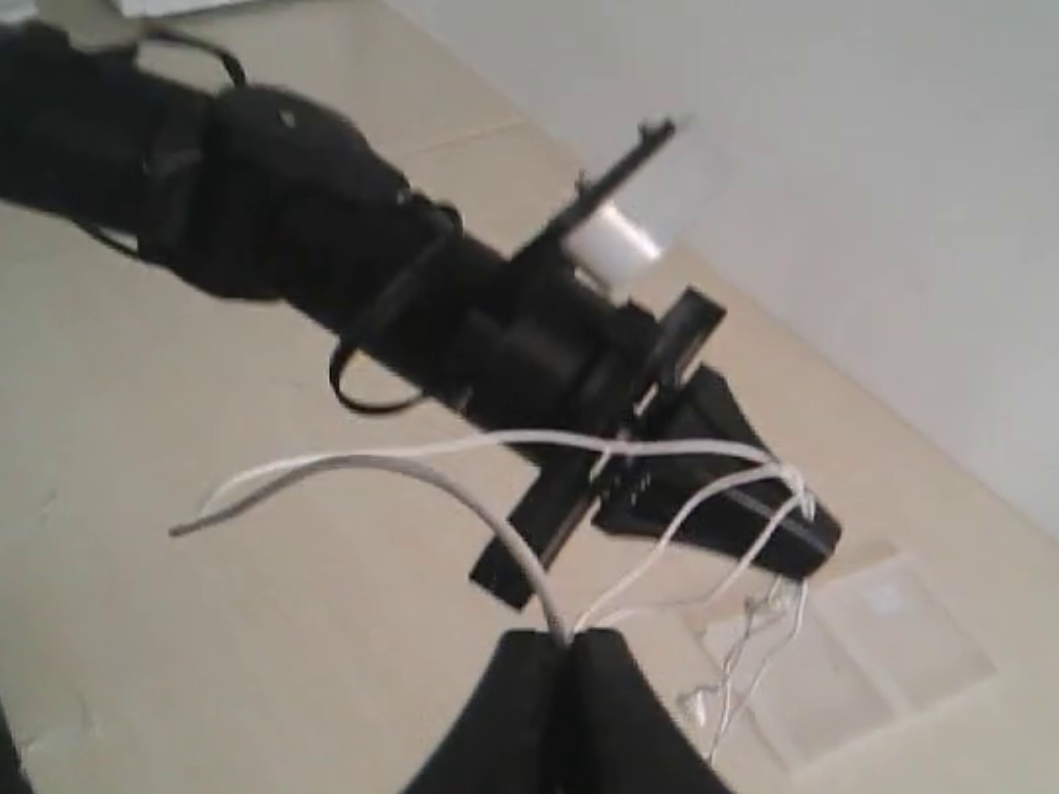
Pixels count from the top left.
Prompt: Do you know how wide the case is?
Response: around 10.2 cm

